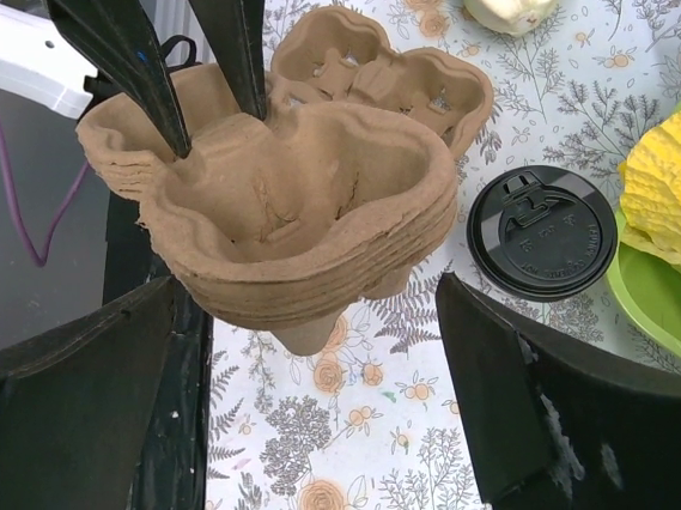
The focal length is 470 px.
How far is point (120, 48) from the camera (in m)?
0.184
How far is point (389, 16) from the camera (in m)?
0.503
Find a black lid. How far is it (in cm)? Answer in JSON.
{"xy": [542, 235], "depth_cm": 29.5}
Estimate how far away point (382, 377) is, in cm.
40.8
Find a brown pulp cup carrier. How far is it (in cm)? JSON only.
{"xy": [301, 213], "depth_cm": 21.8}
